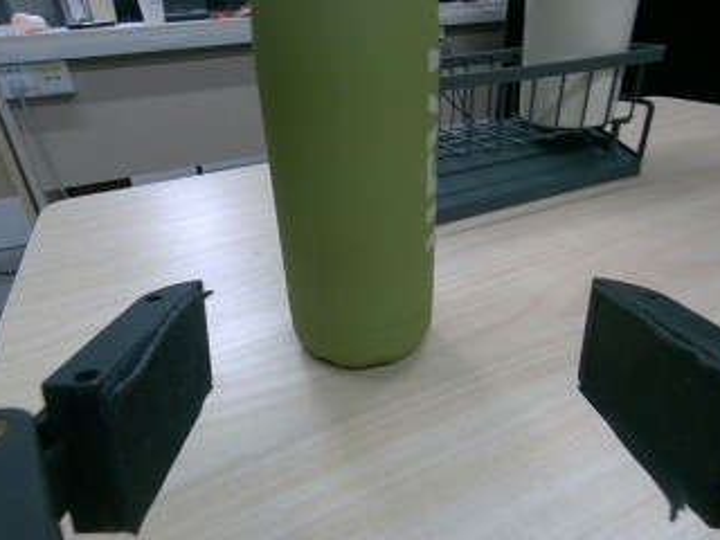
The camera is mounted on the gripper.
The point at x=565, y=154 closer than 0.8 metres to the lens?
Yes.

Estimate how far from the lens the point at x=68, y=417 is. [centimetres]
Around 6.3 centimetres.

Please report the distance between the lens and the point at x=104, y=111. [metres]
Around 1.424 metres.

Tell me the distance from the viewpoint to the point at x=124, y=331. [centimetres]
Around 7.7 centimetres.

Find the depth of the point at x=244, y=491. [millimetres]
Around 178 millimetres.

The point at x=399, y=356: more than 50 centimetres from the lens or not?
No.

